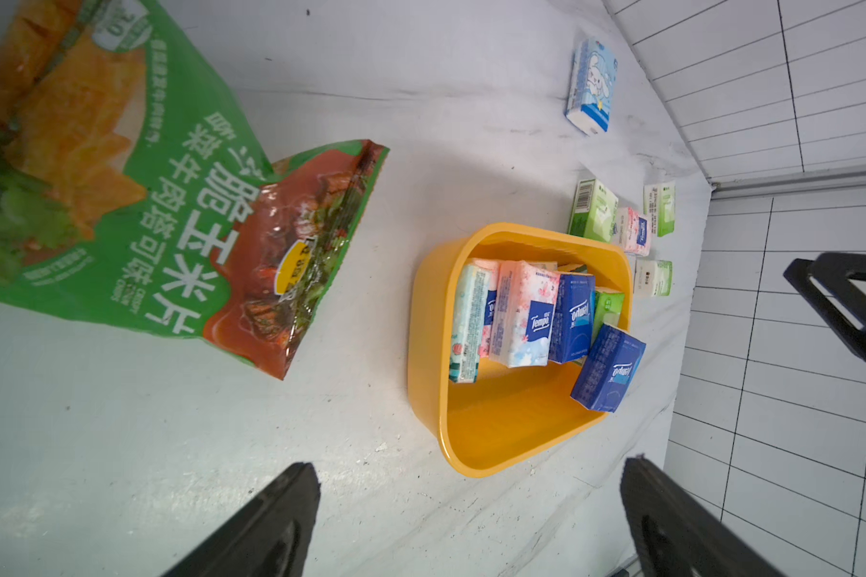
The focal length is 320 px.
<question>Given that the box at [613, 361] won't move, must the snack bag at [147, 227] go left or right to reach it?</question>
<answer>right</answer>
<question>camera-relative depth of the snack bag at [147, 227] versus the box at [613, 361]: farther or closer?</question>
<answer>closer</answer>
<question>If the box at [613, 361] is your reference, is the snack bag at [147, 227] up or down in this image?</question>
<answer>up</answer>
